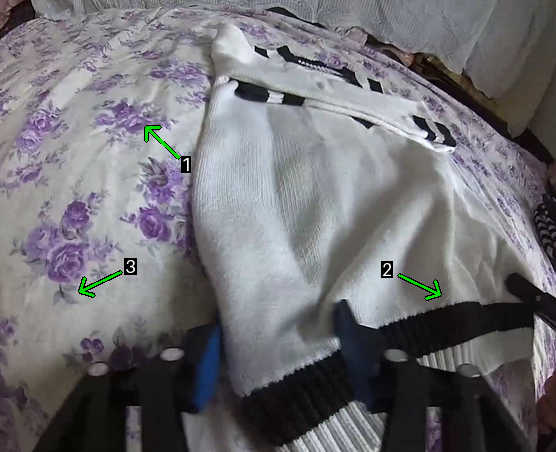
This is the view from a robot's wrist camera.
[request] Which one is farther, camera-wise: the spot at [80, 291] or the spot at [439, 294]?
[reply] spot at [439, 294]
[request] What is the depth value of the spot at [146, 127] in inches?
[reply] 6.0
